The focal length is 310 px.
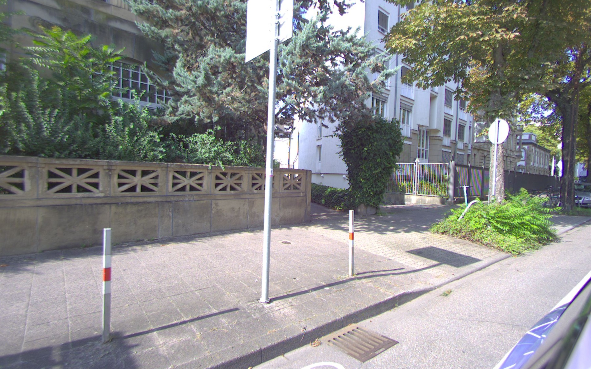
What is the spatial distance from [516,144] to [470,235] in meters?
49.0

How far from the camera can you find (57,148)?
4.80 metres

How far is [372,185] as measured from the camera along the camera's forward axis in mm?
9770

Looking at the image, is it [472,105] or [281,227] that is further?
[472,105]

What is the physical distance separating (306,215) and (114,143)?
187 inches

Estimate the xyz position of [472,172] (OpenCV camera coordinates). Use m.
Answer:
(10.18, -0.43, 17.19)

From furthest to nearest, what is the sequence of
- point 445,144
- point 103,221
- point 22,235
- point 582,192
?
1. point 445,144
2. point 582,192
3. point 103,221
4. point 22,235

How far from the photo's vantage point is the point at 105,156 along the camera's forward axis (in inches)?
206

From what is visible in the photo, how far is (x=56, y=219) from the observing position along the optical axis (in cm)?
463

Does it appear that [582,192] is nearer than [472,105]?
No

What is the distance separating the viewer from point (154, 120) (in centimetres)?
681

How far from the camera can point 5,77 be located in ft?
17.4

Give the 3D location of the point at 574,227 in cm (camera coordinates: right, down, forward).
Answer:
(952, 150, 1029)

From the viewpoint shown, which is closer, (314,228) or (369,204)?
(314,228)

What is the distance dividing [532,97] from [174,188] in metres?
25.5

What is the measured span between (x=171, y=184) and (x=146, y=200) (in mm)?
1050

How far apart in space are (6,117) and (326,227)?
625 cm

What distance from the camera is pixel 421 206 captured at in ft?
44.0

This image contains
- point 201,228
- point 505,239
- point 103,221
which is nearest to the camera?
point 103,221

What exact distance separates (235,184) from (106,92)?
9.57 ft

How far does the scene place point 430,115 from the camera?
25649mm

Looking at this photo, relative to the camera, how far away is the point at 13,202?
14.2ft

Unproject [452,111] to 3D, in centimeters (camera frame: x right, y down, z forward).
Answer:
(1580, -654, 2996)
